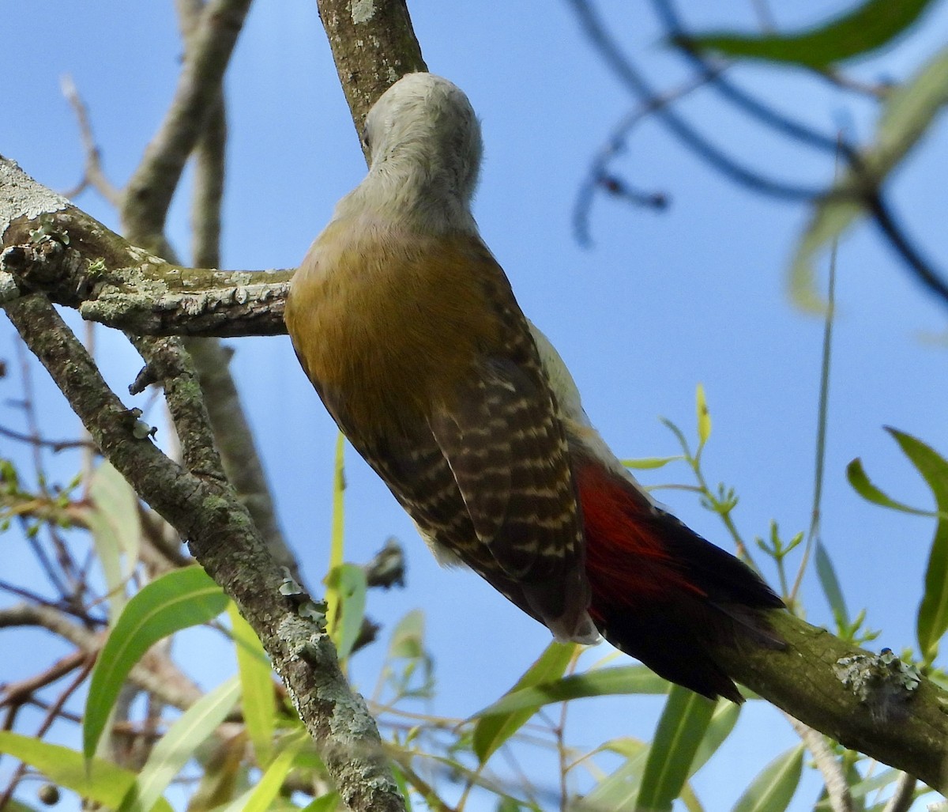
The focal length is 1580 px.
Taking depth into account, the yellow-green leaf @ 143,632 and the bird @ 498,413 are 110 mm apart.
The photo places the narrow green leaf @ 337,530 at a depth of 452 mm.
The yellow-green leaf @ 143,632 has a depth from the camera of 402 mm.
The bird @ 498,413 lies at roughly 371 mm from the camera.
